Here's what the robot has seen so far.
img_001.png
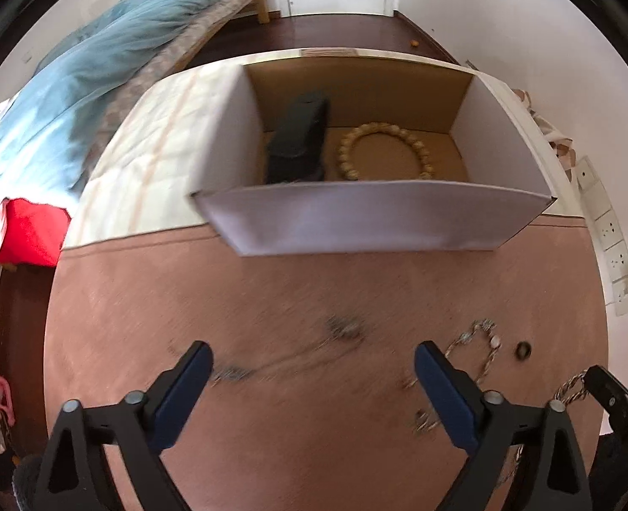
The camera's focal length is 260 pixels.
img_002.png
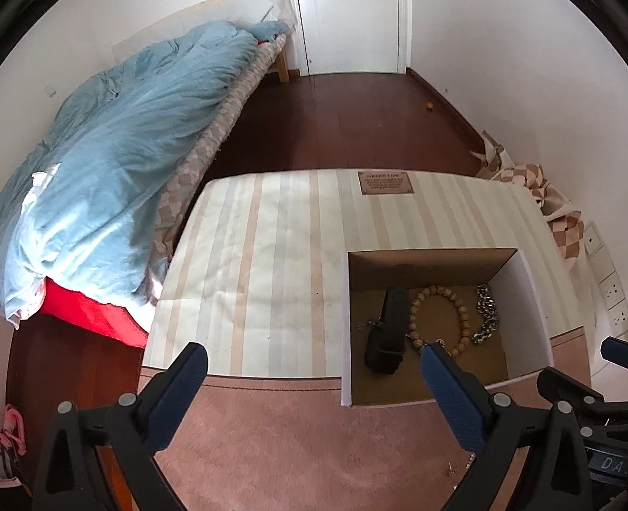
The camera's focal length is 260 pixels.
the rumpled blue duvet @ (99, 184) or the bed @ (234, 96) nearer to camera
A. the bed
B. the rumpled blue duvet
B
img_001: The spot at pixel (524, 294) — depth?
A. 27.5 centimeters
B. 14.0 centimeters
B
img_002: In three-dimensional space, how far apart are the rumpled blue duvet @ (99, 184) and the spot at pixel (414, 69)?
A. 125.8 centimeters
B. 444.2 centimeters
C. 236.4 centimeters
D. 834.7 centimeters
C
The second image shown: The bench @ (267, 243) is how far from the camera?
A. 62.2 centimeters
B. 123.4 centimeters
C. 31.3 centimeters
C
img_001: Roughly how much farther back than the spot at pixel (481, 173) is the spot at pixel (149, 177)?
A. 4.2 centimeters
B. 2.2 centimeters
A
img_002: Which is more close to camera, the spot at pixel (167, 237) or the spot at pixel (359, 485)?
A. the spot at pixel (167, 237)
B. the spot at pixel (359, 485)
B
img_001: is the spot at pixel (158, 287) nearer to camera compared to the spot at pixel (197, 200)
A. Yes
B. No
B
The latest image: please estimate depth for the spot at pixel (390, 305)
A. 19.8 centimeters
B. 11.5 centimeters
A
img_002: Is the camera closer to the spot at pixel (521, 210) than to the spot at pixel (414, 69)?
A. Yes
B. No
A
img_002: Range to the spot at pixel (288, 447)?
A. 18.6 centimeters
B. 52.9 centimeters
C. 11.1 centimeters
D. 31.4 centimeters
A
